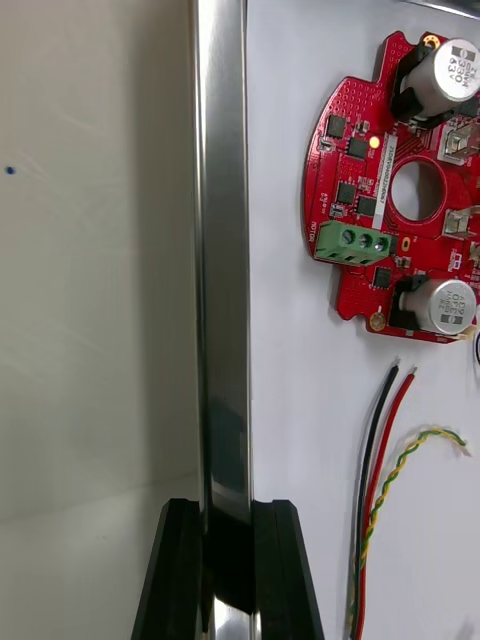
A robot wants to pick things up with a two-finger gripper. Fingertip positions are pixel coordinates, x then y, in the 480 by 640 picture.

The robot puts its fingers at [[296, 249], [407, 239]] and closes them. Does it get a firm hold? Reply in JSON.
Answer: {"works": false, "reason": "slips"}

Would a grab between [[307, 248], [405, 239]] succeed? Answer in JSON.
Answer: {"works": false, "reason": "slips"}

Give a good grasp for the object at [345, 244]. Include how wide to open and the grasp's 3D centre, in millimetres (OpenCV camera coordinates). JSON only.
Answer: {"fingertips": [[340, 164], [355, 321]], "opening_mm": 61, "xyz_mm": [46, -29, 154]}

